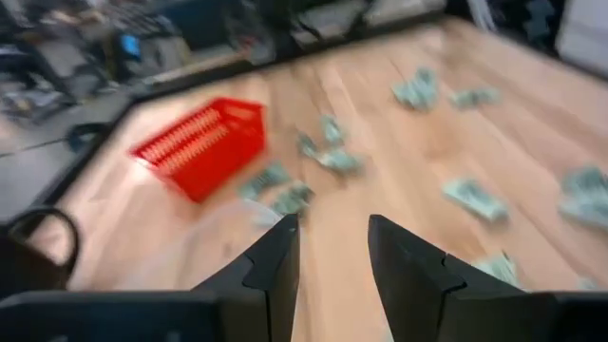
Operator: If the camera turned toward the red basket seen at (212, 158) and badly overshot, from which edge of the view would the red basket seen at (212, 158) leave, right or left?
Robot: Right
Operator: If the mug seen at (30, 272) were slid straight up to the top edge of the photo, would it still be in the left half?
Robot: Yes
